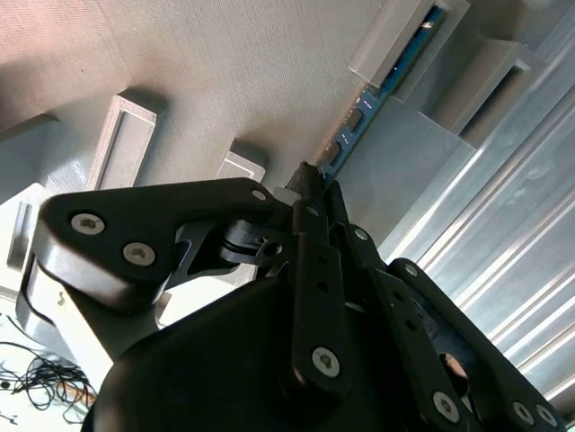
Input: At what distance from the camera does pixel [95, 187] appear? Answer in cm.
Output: The depth is 15.1 cm.
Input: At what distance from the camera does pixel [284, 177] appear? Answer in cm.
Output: The depth is 16.3 cm.
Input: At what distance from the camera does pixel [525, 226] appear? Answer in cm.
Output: The depth is 18.7 cm.
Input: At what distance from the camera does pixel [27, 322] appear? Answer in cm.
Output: The depth is 8.3 cm.
